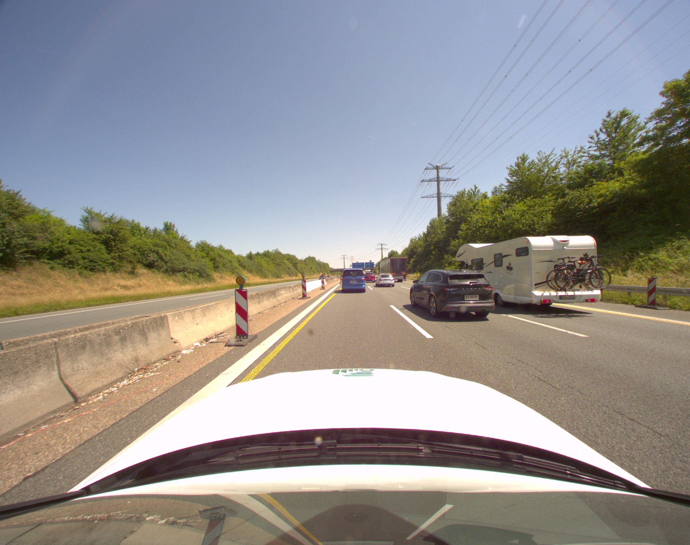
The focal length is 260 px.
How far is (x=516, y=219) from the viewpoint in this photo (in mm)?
24290

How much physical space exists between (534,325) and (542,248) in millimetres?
3036

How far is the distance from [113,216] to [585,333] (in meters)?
44.5

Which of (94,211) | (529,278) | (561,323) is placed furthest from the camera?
(94,211)

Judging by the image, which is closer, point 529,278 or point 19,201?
point 529,278

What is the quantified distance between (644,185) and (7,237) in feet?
156

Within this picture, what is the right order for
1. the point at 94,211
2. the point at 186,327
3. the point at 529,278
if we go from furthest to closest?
1. the point at 94,211
2. the point at 529,278
3. the point at 186,327

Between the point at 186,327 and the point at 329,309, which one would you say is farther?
the point at 329,309

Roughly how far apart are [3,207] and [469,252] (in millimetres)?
34175

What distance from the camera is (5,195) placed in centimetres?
2221

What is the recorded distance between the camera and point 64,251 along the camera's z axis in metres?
25.5

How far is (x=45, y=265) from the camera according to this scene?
24.2 meters

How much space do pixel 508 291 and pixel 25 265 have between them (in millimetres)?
37219

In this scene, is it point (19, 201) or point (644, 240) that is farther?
point (19, 201)

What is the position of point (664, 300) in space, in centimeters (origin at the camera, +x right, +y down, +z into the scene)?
(1251, 118, 1027)

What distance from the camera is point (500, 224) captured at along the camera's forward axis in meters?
26.2

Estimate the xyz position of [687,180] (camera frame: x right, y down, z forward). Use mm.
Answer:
(19770, -5229, 15134)

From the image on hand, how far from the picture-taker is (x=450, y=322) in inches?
300

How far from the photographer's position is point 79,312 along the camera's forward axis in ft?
54.4

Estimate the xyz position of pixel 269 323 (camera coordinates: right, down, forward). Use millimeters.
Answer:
(-2434, 1567, 7787)

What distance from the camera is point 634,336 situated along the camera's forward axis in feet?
18.8

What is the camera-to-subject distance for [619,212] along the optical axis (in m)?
19.1

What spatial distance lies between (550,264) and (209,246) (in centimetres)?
6938
